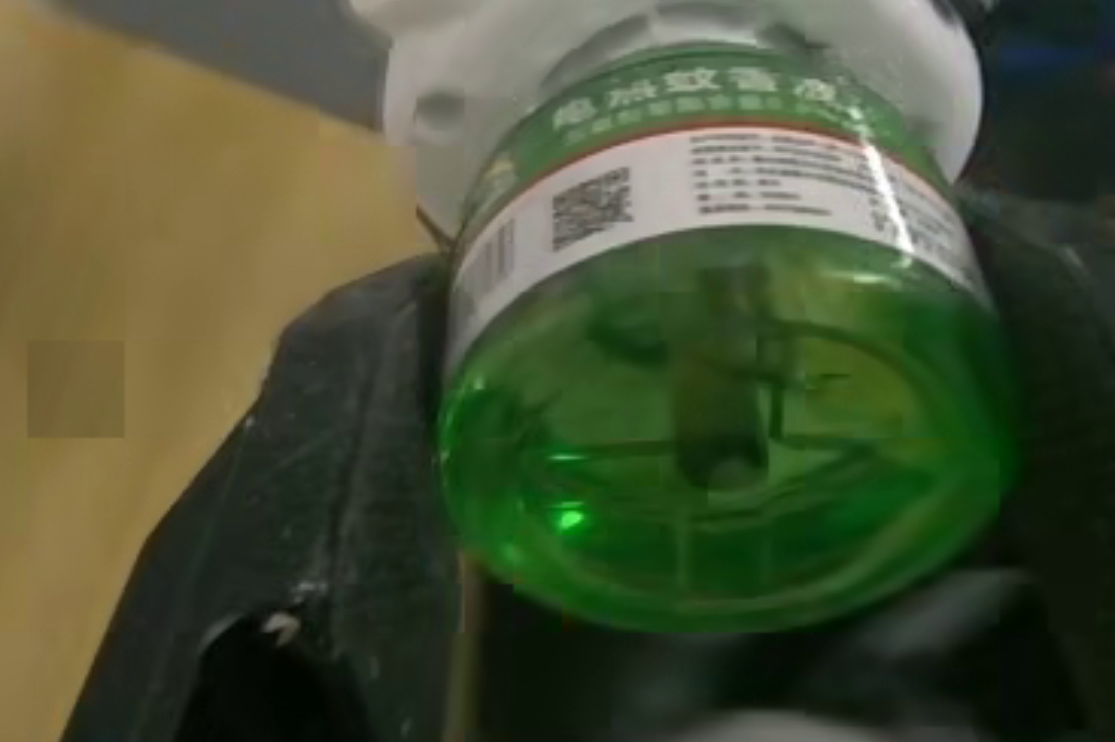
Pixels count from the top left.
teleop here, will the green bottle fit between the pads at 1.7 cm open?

No

